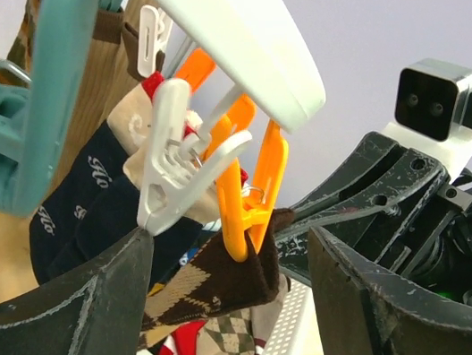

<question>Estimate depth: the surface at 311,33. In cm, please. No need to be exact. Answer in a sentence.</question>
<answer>From where the picture was taken, the surface at 311,33 is about 75 centimeters away.</answer>
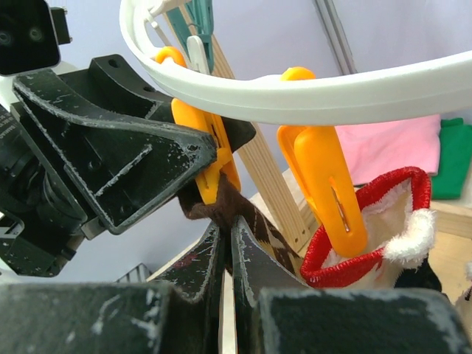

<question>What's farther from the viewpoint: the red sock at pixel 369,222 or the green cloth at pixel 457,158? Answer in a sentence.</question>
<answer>Looking at the red sock at pixel 369,222 and the green cloth at pixel 457,158, the one further back is the green cloth.</answer>
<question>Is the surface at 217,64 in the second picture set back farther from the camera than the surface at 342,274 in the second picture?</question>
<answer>Yes</answer>
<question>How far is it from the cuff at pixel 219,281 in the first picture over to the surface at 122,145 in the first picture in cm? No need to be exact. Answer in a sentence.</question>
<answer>The estimated distance from the surface at 122,145 in the first picture to the cuff at pixel 219,281 in the first picture is 17 centimeters.</answer>
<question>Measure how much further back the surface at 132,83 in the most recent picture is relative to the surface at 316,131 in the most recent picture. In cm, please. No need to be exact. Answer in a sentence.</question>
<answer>From the camera, the surface at 132,83 in the most recent picture is more distant than the surface at 316,131 in the most recent picture by 7 centimeters.</answer>
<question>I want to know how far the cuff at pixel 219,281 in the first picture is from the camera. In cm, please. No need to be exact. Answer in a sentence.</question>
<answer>The distance from the camera to the cuff at pixel 219,281 in the first picture is 17 centimeters.</answer>
